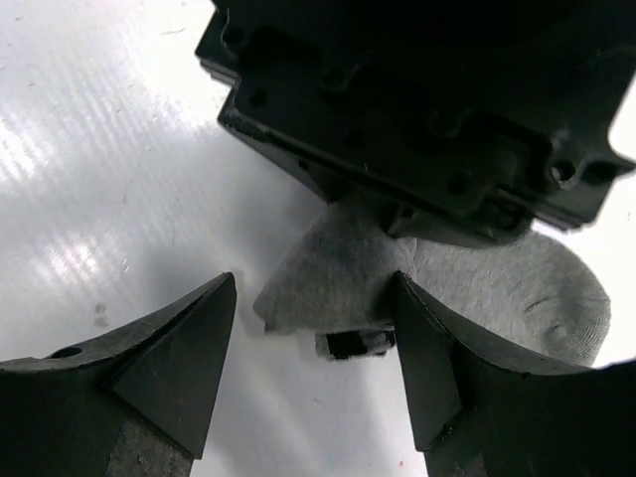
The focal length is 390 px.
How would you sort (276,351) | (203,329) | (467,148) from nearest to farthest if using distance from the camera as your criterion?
(467,148), (203,329), (276,351)

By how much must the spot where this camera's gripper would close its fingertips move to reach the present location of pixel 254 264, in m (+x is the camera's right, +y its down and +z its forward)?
(-0.025, -0.006, 0.017)

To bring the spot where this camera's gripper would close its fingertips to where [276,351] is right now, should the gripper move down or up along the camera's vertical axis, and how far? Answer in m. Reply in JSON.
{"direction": "down", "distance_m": 0.031}

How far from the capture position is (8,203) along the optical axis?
13.9 centimetres

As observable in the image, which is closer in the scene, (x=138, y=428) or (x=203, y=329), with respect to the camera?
(x=138, y=428)

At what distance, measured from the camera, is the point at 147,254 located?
0.503ft

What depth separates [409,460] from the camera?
18.8 cm

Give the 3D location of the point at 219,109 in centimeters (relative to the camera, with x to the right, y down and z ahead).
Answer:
(-4.5, -5.3, 16.3)

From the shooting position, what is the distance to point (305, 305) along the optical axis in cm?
13.1

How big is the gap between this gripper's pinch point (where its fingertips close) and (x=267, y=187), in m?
0.05

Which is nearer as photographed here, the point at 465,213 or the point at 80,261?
the point at 465,213

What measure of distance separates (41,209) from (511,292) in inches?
8.47

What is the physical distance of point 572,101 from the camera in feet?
0.20

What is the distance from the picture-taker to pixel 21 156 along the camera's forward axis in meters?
0.14

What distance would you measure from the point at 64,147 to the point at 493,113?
0.492ft

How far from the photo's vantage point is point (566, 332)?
19.6 cm

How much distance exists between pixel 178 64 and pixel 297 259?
0.10 metres

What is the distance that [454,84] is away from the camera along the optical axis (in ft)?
0.21

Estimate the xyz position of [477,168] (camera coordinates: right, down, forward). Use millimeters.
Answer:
(26, -12, 68)

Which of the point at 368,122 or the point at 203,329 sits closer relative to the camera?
the point at 368,122

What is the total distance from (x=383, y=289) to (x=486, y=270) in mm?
88

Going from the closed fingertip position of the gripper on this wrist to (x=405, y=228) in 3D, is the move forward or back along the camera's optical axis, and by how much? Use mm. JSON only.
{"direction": "back", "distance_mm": 34}

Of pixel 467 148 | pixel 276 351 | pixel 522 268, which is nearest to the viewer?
pixel 467 148

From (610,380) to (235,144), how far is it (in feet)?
0.50

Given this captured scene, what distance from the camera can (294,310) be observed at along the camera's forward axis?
0.432 feet

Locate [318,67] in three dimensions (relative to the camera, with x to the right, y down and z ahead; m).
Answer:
(-0.001, -0.031, 0.072)
